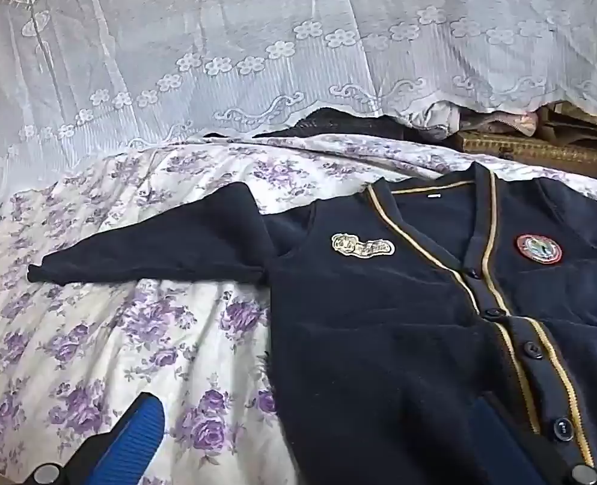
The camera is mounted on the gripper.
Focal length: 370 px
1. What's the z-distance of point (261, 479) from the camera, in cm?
Around 16.3 cm.
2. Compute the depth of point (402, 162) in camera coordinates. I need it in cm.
Around 46.6 cm.
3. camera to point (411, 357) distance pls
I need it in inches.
Around 8.4 in.
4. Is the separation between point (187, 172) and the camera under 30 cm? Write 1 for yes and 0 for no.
0
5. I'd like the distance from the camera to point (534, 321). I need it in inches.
Around 7.9 in.
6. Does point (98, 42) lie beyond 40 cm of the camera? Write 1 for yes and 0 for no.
1
